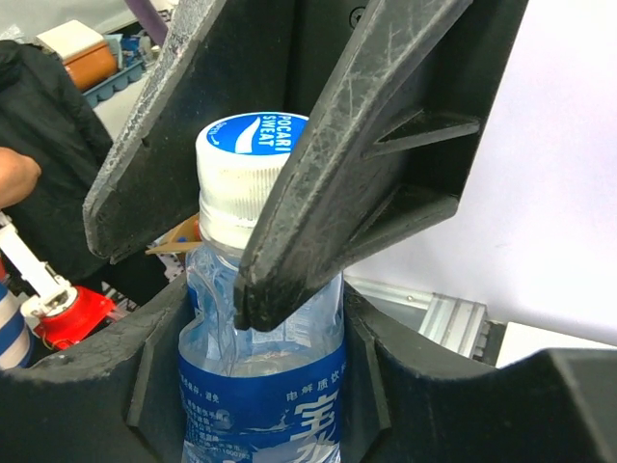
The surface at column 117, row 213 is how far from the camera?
8.2 centimetres, roughly.
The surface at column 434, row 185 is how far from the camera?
12.0 centimetres, roughly.
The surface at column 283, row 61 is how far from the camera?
12.4 centimetres, roughly.
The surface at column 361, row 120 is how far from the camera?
7.2 centimetres, roughly.
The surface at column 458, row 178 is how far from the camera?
11.7 centimetres, roughly.
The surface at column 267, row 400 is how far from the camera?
9.5 centimetres, roughly.
